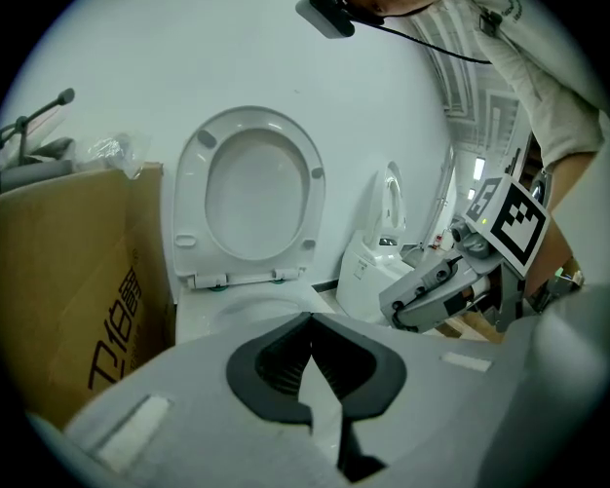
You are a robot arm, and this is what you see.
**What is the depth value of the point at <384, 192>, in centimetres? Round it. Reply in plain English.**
The point at <384, 192> has a depth from the camera of 72 centimetres.

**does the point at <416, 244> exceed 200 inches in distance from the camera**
no

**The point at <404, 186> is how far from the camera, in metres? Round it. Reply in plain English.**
The point at <404, 186> has a depth from the camera of 1.11 metres.

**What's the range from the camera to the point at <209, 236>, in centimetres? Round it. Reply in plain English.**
Along the camera's viewing axis, the point at <209, 236> is 27 centimetres out.

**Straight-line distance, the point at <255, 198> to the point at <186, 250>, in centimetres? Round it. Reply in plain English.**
The direct distance between the point at <255, 198> and the point at <186, 250> works out to 18 centimetres.

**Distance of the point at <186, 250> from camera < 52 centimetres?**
yes

